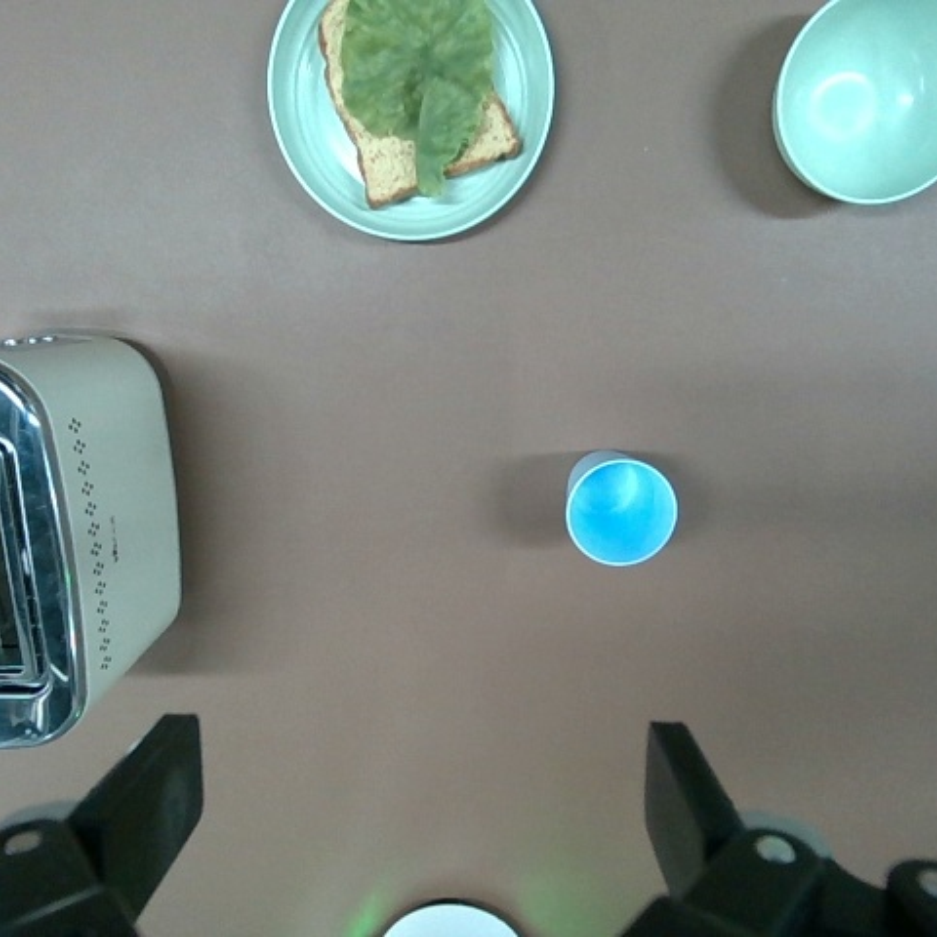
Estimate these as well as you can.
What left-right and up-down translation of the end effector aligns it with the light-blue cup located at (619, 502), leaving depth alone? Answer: 0.125 meters to the right, 0.004 meters up
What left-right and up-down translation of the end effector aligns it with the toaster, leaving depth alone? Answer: 0.246 meters to the left, 0.055 meters up
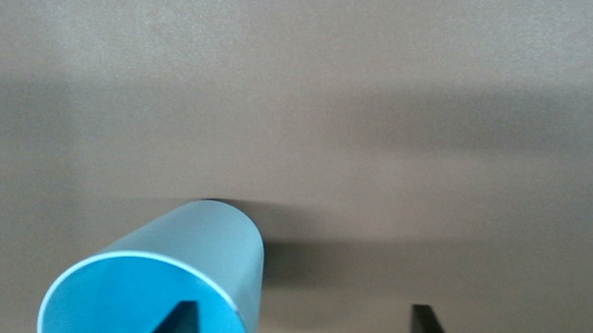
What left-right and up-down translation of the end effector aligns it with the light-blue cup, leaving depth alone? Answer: 0.038 meters to the left, 0.037 meters up
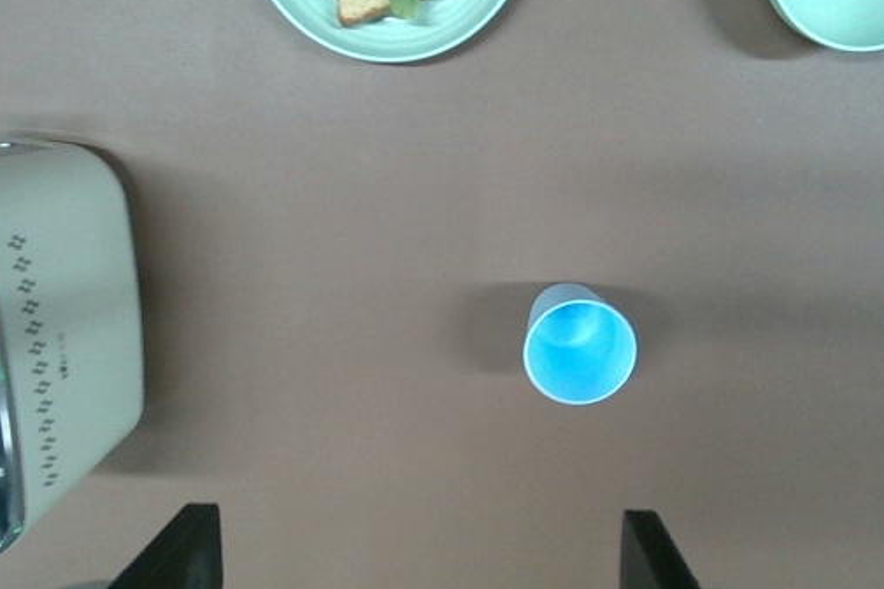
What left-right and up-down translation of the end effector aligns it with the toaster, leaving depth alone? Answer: 0.255 meters to the left, 0.009 meters up
